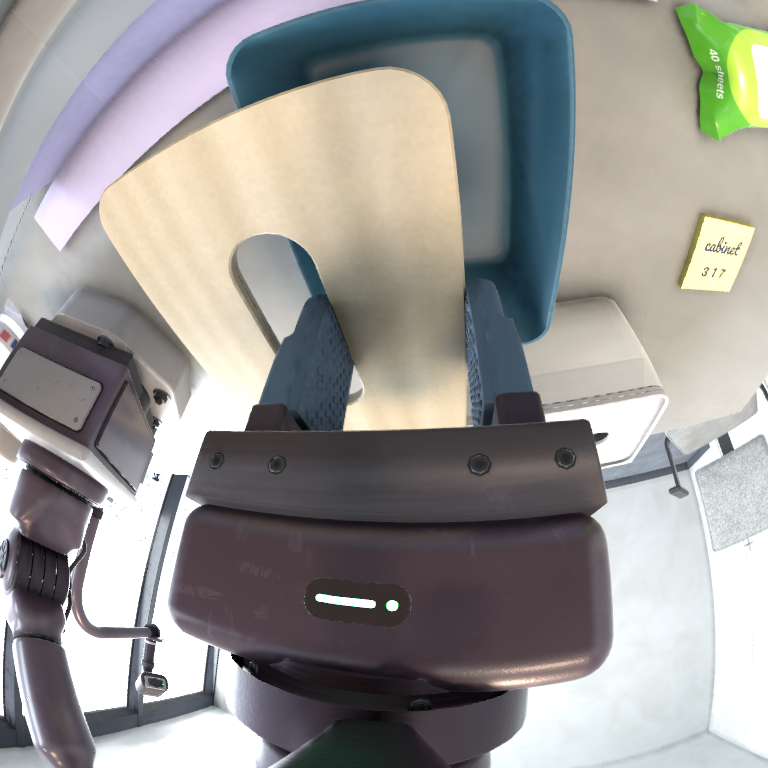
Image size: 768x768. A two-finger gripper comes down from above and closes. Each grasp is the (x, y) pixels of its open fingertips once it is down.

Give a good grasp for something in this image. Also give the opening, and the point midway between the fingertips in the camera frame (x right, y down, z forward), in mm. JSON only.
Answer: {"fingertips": [[704, 291], [725, 210]], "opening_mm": 90, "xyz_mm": [299, -118, 174]}

